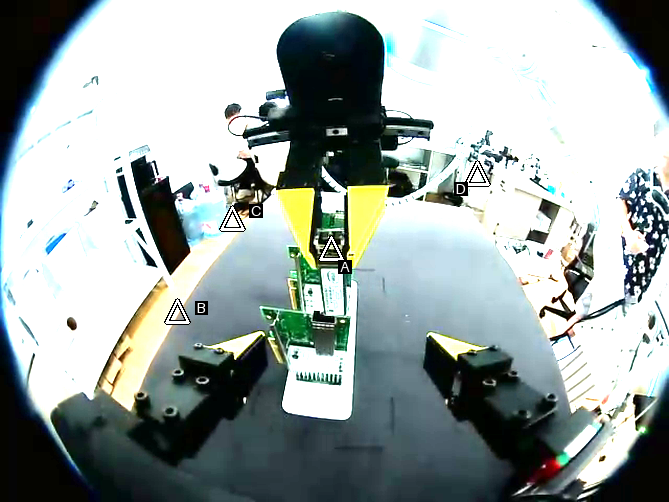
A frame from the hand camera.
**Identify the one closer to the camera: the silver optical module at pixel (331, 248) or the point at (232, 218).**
the silver optical module at pixel (331, 248)

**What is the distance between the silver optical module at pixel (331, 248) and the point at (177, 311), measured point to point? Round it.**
1.5 m

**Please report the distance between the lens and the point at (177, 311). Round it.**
1.1 m

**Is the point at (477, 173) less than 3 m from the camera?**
yes

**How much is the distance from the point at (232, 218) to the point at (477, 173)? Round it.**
2.8 m

